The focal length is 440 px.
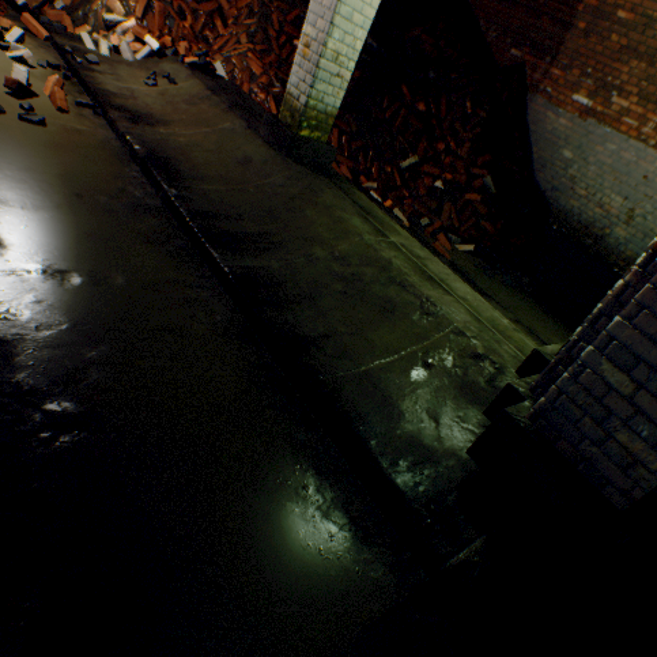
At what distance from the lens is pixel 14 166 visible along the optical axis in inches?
141

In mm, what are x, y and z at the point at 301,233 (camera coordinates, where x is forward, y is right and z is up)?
(4018, -222, 829)

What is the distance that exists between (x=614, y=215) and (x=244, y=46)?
631cm

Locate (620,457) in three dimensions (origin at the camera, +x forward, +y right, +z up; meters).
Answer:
(1.97, 1.44, -0.63)

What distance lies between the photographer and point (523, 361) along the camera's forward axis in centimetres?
320

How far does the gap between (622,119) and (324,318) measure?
21.7 feet

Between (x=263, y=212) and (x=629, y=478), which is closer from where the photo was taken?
(x=629, y=478)

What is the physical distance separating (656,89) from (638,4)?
1164mm

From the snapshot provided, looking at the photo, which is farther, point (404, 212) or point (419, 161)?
point (419, 161)

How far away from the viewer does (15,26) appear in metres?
6.08

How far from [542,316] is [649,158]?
123 inches

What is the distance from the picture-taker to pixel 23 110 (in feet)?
14.5

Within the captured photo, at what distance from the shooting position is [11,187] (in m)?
3.34

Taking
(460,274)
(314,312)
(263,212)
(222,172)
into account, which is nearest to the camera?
(314,312)

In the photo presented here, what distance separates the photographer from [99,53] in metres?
6.44

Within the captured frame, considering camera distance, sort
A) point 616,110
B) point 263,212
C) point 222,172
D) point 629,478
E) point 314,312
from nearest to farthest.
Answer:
1. point 629,478
2. point 314,312
3. point 263,212
4. point 222,172
5. point 616,110

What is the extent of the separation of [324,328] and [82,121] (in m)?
3.54

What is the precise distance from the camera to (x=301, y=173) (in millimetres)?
4724

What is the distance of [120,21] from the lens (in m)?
6.74

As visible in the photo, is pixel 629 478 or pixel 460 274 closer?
pixel 629 478

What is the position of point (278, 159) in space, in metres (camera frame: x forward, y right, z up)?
(4.83, -0.50, 1.74)

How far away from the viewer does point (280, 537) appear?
188 cm

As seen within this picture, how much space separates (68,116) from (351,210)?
2.93 metres
